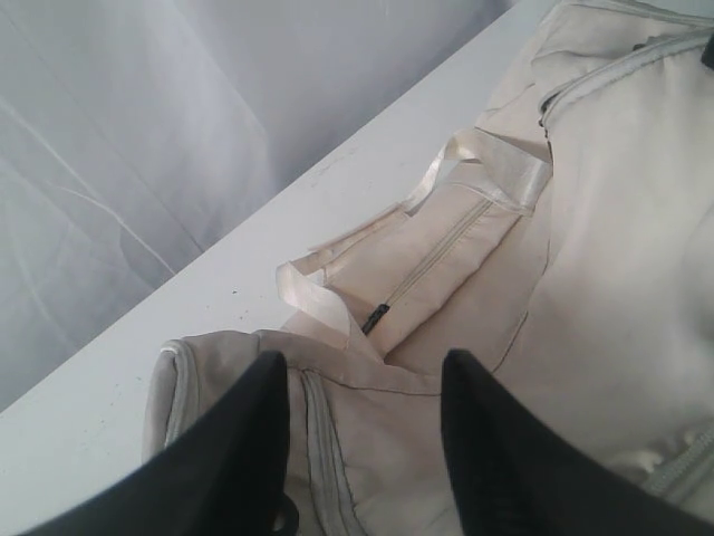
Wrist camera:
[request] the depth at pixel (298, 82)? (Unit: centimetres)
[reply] 76.2 centimetres
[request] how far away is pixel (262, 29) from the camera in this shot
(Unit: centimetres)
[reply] 70.8 centimetres
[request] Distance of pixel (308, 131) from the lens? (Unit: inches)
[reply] 31.5 inches
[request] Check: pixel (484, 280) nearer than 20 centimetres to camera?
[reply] no
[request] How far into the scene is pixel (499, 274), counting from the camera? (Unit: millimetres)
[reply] 442 millimetres
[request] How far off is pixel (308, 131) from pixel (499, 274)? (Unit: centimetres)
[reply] 44.5 centimetres
